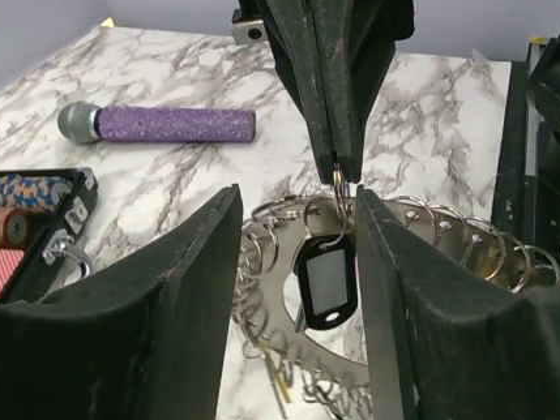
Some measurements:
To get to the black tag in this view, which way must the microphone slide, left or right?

Right

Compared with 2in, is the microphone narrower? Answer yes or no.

Yes

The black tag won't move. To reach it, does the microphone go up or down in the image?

Down

